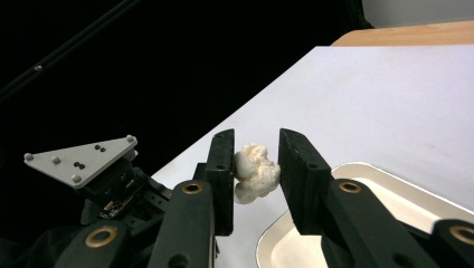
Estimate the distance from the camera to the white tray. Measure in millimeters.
250
